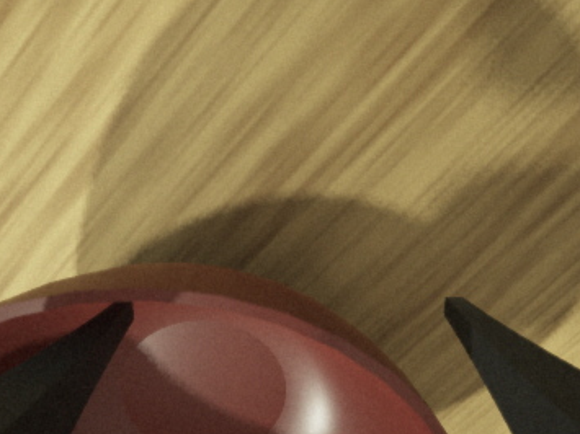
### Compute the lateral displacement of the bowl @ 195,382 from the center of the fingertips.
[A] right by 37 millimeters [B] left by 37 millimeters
[B]

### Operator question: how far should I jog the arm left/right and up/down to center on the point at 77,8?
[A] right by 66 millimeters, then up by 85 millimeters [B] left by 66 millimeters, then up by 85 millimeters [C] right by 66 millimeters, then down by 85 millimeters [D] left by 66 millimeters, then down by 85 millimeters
[B]

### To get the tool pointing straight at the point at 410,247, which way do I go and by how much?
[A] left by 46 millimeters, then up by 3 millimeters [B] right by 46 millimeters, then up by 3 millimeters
[B]

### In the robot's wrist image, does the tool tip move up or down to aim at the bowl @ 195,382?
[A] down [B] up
[A]

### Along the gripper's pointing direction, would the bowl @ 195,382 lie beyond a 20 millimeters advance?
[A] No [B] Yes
[B]

